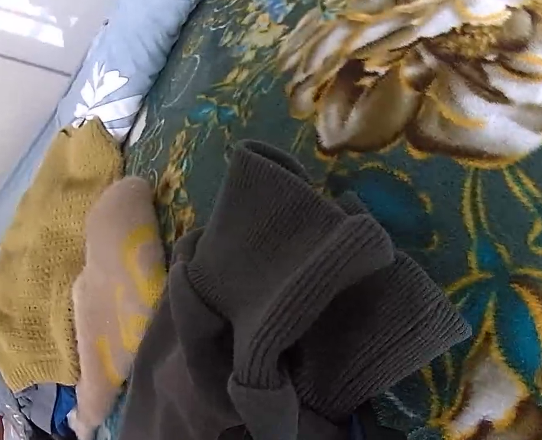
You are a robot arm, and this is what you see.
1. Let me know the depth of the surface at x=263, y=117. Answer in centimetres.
23.6cm
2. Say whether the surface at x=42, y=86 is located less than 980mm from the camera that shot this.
No
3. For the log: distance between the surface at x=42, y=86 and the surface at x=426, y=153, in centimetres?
166.6cm
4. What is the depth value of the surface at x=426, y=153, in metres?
0.140m
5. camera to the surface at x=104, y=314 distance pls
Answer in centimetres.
31.5cm
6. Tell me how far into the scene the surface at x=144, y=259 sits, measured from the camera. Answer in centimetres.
27.2cm
